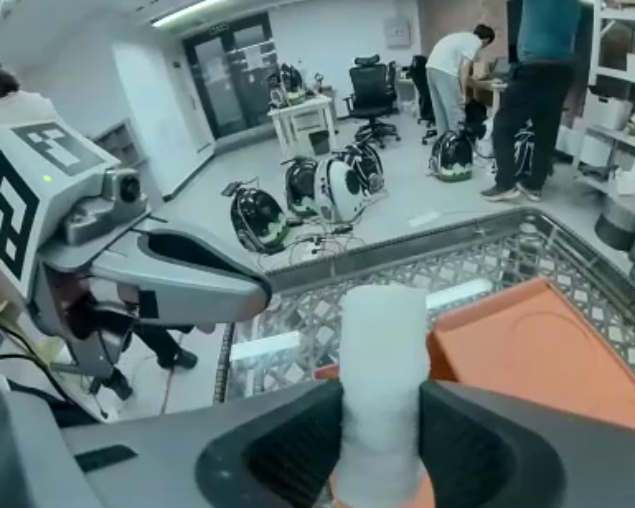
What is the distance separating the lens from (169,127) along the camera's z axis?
3.616 metres

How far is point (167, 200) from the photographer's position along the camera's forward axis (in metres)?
3.533

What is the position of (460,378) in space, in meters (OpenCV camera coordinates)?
(0.111, 0.102, 0.162)

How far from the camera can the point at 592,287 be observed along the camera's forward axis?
0.226 metres

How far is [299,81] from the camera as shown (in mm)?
2148

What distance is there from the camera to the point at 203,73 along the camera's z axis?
4.442m

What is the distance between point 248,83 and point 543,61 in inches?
205.79

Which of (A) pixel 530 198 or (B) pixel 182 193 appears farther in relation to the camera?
(B) pixel 182 193

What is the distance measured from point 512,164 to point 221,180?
141.01 inches

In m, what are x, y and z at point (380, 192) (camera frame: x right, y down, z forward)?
(0.537, -0.551, 2.096)

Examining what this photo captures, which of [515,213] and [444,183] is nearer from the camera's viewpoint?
[515,213]

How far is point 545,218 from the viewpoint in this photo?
353mm

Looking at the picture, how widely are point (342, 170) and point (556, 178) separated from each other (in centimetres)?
199.5

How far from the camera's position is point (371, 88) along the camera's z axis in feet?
9.857

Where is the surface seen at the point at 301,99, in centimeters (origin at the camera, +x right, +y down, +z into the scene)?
(-21.3, -148.2, 222.6)

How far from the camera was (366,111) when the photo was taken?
2941 mm

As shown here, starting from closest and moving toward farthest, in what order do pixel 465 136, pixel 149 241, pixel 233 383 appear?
pixel 149 241
pixel 233 383
pixel 465 136

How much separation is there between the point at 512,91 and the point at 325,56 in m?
4.461

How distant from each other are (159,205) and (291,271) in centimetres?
376.8

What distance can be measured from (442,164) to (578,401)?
6.930 ft

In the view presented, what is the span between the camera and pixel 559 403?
112 millimetres

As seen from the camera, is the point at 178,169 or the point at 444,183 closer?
the point at 444,183

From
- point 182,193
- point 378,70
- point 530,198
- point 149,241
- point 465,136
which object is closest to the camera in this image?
point 149,241
